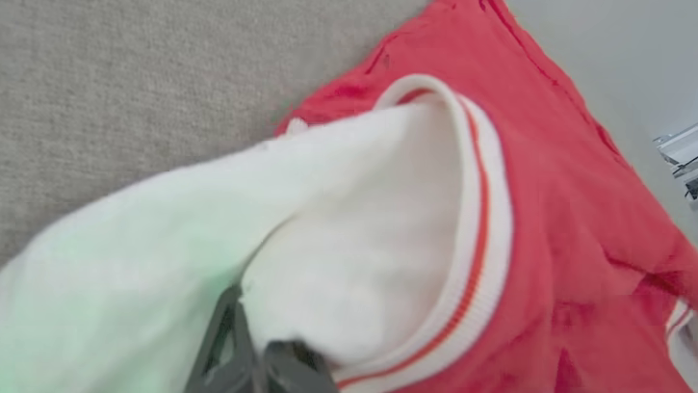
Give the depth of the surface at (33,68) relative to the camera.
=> about 10.8 cm
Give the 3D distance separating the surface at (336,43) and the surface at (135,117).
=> about 9.9 cm
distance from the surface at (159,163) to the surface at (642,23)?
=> about 107.8 cm
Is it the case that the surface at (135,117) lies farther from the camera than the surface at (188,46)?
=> no
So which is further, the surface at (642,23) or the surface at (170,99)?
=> the surface at (642,23)
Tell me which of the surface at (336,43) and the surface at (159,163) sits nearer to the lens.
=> the surface at (159,163)
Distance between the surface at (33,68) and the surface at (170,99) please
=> about 3.6 cm
